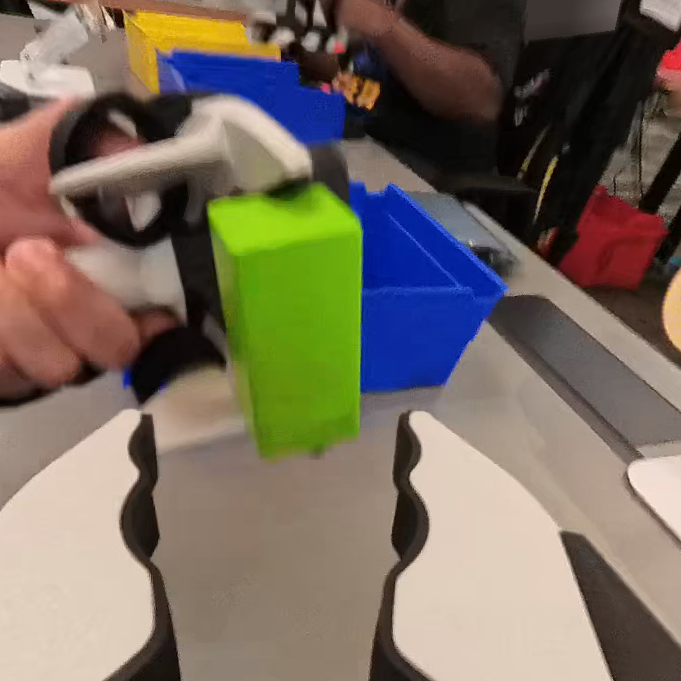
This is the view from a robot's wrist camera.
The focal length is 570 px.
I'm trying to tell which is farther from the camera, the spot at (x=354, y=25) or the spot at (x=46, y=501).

The spot at (x=354, y=25)

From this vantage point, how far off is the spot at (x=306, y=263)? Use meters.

0.138 metres

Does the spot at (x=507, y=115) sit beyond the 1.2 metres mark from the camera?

Yes

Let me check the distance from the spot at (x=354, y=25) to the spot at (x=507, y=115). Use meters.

0.581 metres

